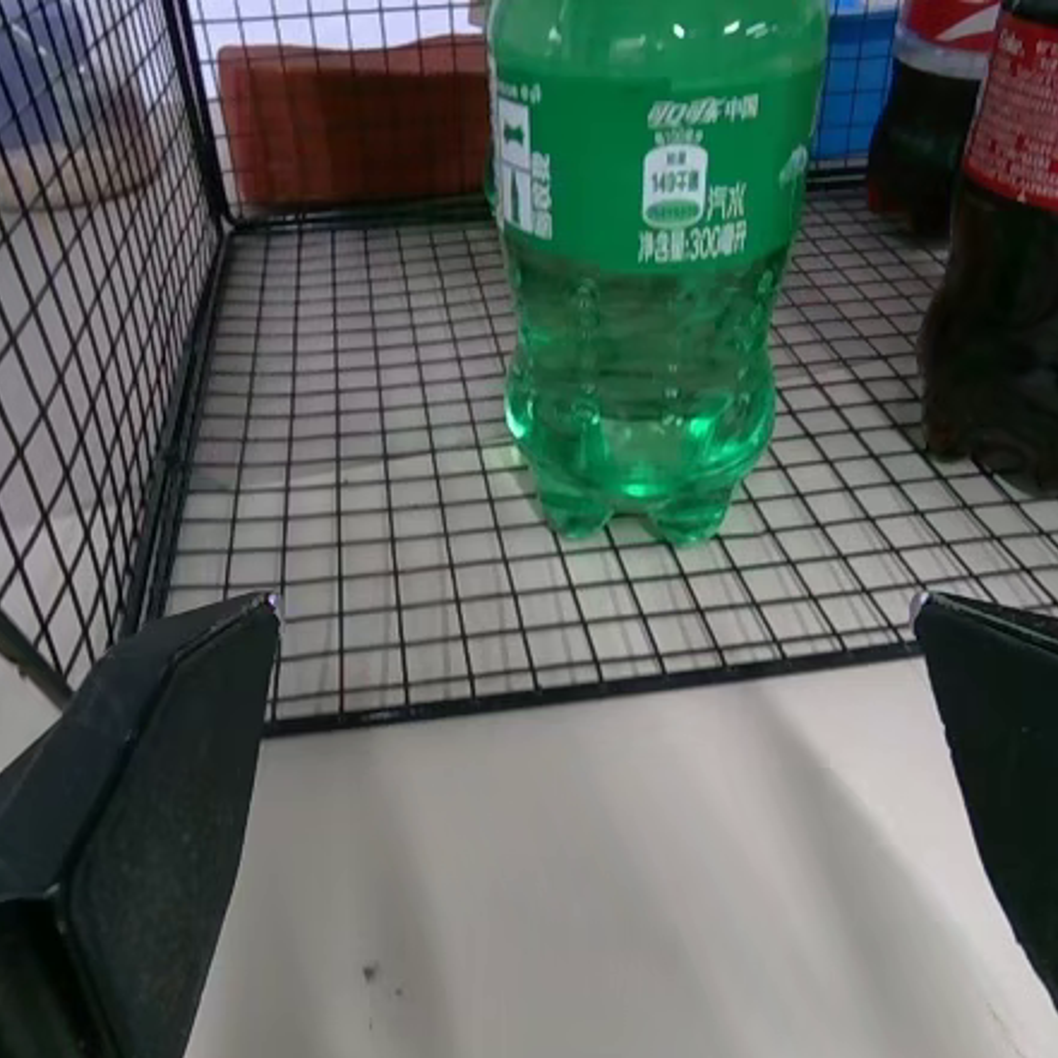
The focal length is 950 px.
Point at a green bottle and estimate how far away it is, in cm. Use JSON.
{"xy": [656, 267], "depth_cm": 17.1}
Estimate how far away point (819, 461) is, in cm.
25.0
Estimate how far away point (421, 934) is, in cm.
15.7
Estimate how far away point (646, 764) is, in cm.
18.3
